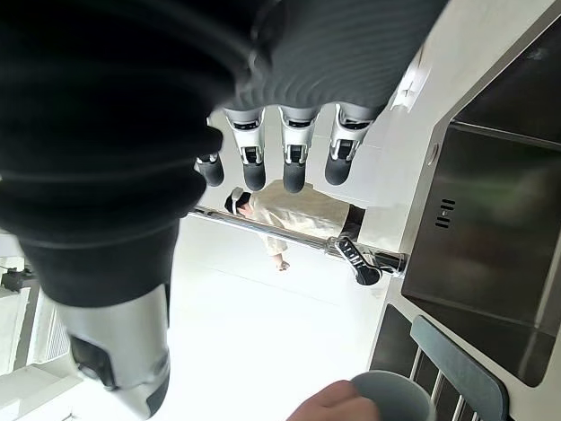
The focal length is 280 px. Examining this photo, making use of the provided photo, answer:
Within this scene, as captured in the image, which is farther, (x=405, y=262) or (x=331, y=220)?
(x=331, y=220)

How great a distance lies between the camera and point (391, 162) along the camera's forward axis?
0.85 meters

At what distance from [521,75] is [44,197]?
38.3 cm

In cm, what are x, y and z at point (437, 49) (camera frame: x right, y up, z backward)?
(35.4, 36.2, -67.7)

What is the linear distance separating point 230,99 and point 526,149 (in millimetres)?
492

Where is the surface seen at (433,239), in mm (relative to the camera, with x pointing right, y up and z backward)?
(225, -43, -425)

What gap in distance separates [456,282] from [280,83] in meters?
0.44

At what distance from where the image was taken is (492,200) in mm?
412

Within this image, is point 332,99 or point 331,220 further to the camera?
point 331,220

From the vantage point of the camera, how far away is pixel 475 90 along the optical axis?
341 mm

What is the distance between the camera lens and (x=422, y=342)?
0.32 metres

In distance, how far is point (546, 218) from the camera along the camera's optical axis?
39.7 centimetres

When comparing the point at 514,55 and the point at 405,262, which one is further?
the point at 405,262

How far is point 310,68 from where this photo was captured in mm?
72

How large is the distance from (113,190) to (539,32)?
0.33 metres

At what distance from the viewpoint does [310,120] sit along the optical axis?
0.13m

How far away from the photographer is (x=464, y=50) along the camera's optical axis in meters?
0.49
